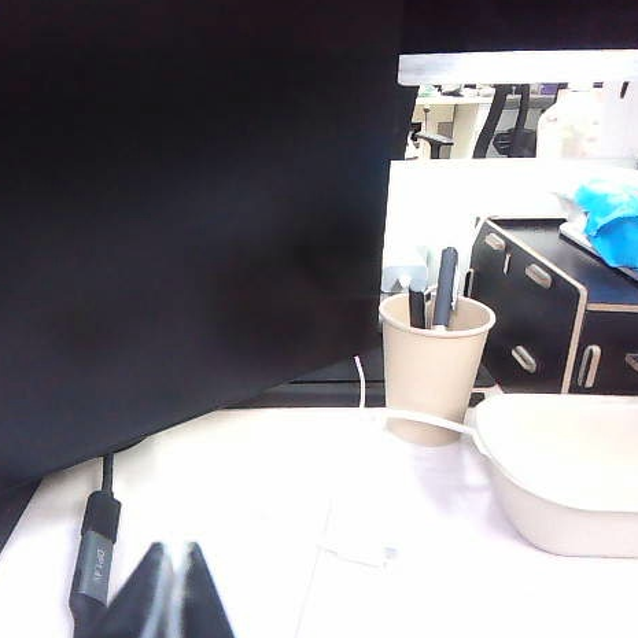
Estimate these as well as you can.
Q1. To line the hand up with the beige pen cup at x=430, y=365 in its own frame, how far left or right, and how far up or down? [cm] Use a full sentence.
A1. In the gripper's frame, pointing the fingers straight at the beige pen cup at x=430, y=365 calls for a shift of 13.3cm to the right and 15.2cm down.

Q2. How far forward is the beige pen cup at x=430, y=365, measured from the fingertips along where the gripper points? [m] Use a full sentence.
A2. The forward offset of the beige pen cup at x=430, y=365 from the gripper's fingertips along the gripper's pointing direction is 0.282m.

